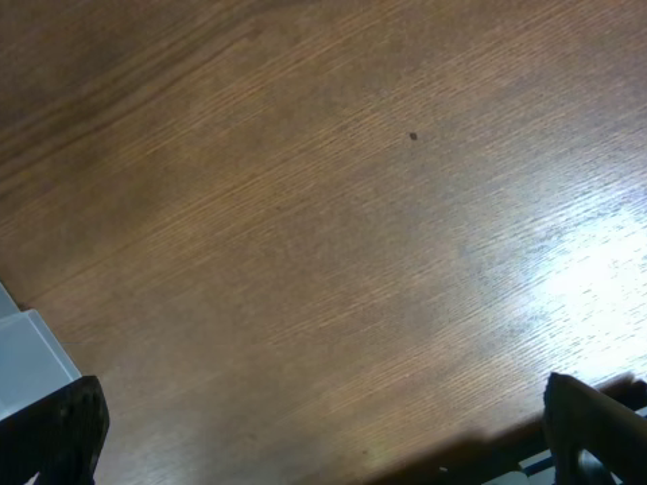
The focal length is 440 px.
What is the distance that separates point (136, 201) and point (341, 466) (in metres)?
0.235

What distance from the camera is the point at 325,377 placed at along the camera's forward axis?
0.994ft

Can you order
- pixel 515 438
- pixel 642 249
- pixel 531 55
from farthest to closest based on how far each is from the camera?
pixel 515 438
pixel 642 249
pixel 531 55

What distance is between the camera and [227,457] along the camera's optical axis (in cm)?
31.7

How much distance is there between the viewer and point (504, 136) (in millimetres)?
269

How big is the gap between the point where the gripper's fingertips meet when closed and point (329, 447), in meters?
0.246

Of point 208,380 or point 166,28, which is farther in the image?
point 208,380

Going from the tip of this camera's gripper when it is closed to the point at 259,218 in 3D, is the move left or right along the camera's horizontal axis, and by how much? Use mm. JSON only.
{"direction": "left", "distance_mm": 39}

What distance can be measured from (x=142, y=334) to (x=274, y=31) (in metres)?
0.216

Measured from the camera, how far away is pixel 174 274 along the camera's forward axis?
29.1 centimetres

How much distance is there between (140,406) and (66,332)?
74 mm

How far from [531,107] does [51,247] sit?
12.62 inches

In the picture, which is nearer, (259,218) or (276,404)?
(259,218)

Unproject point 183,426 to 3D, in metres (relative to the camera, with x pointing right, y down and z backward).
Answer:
(-0.101, 0.133, -0.313)

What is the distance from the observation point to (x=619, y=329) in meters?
0.291

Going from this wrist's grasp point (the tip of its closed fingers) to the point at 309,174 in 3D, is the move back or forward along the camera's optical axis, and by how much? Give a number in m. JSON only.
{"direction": "forward", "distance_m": 0.181}

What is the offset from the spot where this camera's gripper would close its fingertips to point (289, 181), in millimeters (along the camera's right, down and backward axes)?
(-20, -73, -182)

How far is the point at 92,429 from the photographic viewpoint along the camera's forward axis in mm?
90

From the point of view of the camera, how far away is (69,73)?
26.6 centimetres

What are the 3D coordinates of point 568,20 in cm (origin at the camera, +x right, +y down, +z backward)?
(14.3, -13.0, -25.6)

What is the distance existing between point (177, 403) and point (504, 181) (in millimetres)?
268

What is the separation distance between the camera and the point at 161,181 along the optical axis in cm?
27.9

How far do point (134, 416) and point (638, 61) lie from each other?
40.2 centimetres

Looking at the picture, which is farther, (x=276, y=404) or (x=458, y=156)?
(x=276, y=404)

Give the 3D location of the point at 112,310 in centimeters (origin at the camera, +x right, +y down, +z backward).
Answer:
(-14.5, 4.7, -29.7)

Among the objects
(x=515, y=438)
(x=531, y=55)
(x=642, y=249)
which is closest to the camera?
(x=531, y=55)

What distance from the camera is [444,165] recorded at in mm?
273
